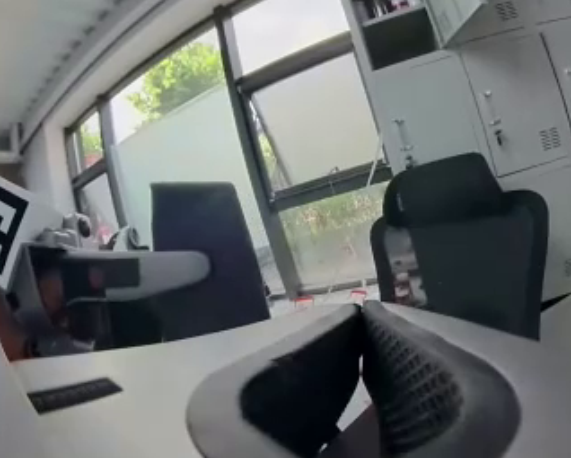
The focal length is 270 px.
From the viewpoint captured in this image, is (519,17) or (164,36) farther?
(164,36)

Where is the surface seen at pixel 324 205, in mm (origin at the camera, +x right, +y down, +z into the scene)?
(248, -149, 1779)

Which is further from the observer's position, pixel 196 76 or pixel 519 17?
pixel 196 76

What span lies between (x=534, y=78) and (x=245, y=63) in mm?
1854

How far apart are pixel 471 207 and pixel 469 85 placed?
405mm

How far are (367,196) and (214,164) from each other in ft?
3.879

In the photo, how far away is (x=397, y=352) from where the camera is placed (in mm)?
86

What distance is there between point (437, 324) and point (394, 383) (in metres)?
0.026

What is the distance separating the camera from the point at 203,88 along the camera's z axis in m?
1.992

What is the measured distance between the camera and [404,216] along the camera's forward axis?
769mm

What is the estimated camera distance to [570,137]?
53.0 cm

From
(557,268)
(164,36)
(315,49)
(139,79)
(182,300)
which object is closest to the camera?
(182,300)

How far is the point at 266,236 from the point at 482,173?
1523mm

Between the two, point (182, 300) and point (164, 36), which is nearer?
point (182, 300)

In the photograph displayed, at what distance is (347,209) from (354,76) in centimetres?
86.3

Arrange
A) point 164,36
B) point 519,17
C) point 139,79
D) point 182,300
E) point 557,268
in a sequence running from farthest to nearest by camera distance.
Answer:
point 139,79, point 164,36, point 557,268, point 519,17, point 182,300

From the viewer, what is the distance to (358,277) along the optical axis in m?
1.823

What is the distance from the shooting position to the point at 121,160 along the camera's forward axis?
8.745ft

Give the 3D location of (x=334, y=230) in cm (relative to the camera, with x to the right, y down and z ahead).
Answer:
(32.2, 1.7, 180.2)

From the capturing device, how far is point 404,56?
2.904 ft

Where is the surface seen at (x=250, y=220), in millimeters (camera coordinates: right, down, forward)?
(-256, -62, 2039)

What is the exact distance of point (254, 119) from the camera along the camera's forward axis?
1.850m

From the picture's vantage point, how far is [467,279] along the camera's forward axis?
25.81 inches
